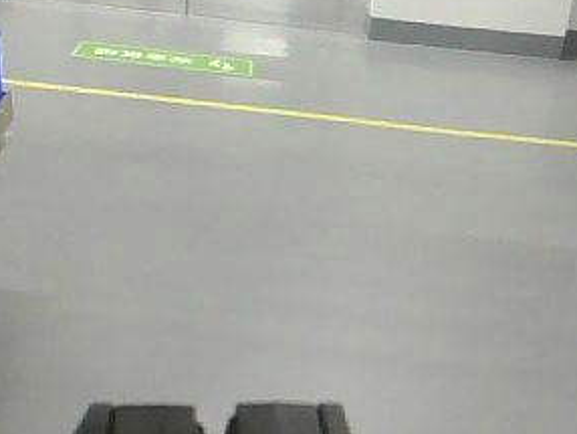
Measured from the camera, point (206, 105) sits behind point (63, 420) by 1.86 metres.
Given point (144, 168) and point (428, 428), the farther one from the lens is point (144, 168).
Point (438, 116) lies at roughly 3.74 metres from the camera.
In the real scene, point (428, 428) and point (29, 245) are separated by 1.02 metres, point to point.
